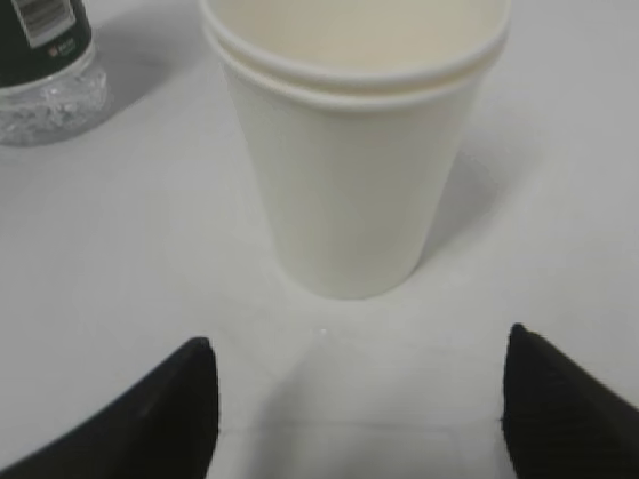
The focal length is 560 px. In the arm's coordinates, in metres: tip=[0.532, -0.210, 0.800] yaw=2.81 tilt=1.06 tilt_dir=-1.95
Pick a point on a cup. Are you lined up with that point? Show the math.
Cup: pixel (356, 189)
Where the gripper would land, going straight down: (345, 439)
Offset right in the image ≈ -0.002 m
Offset up in the image ≈ 0.048 m
Image right, in the arm's axes = (cos(yaw), sin(yaw)) = (cos(2.81), sin(2.81)) = (-0.946, 0.326)
Image up, in the arm's axes = (-sin(yaw), cos(yaw)) = (-0.326, -0.946)
Move = offset right × image right + offset up × image up = -0.002 × (-0.946, 0.326) + 0.048 × (-0.326, -0.946) = (-0.014, -0.046) m
Goal = tip + move = (0.532, -0.210) + (-0.014, -0.046) = (0.518, -0.256) m
Distance to move = √((-0.014)² + (-0.046)²) = 0.048 m
Lined up (within 0.02 m)? 0.048 ≥ 0.02, so no
